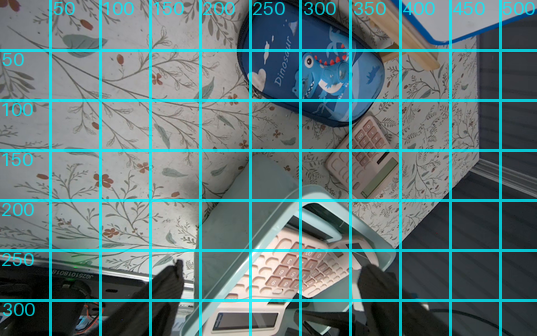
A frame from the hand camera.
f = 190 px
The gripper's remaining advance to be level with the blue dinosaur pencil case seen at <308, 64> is nineteen centimetres.
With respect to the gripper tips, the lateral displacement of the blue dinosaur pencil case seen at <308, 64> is five centimetres right.
